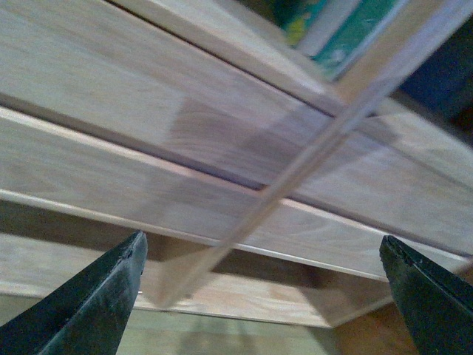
my fingertips and the teal-green-spined book at 373,15, less than 20 cm apart? Yes or no? Answer: no
